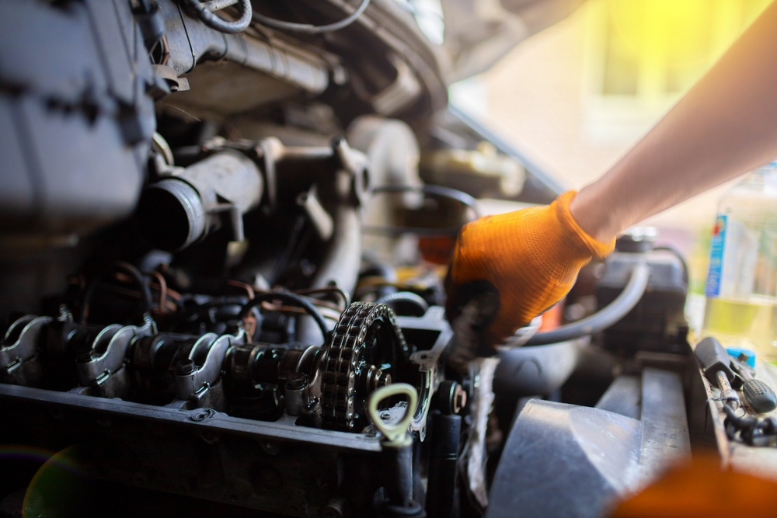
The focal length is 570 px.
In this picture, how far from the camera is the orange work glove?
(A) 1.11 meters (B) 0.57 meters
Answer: B
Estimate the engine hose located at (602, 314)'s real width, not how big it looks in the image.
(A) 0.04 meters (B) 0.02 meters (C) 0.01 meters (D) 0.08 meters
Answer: B
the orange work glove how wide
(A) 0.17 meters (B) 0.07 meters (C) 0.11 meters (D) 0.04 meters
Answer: C
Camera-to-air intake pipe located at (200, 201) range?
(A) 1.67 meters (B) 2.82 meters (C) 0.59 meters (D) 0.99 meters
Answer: C
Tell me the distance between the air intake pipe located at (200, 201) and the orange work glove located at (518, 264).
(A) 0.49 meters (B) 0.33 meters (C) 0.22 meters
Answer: B
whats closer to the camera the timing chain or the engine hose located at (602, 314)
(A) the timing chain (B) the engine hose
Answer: A
